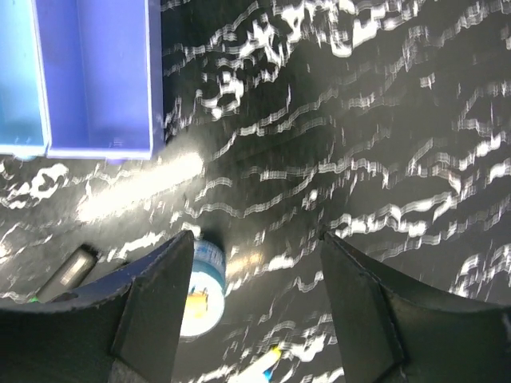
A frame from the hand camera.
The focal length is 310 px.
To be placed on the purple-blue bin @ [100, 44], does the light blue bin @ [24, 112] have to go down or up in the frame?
up
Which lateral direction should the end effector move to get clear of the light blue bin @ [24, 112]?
right
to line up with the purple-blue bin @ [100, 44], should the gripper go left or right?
left
